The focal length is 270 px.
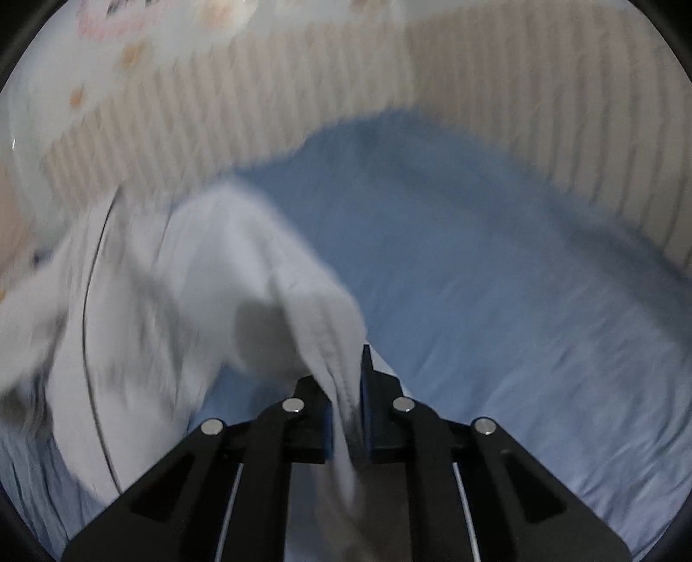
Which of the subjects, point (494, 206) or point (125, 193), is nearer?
point (494, 206)

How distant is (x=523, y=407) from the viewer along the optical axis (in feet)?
0.78

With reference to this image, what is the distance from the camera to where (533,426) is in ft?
0.71

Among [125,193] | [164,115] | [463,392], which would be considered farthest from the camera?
[125,193]

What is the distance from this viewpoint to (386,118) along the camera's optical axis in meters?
1.01

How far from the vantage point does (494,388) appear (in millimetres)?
265

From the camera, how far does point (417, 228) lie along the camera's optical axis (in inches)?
20.66

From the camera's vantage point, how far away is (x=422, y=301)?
38.3 centimetres

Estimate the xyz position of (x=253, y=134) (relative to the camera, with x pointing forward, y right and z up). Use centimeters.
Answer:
(96.0, -39.6, 63.4)

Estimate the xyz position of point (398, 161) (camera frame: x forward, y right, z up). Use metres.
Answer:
(0.750, 0.162, 0.376)

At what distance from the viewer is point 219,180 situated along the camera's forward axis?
93.5 centimetres

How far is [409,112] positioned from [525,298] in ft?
3.42

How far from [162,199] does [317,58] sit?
0.93 m

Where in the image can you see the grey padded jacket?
[181, 302]

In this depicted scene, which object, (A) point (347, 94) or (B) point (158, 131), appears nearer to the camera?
(B) point (158, 131)

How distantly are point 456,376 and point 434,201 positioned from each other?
444 millimetres

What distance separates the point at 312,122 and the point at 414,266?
934 mm

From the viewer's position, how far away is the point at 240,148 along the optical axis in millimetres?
975
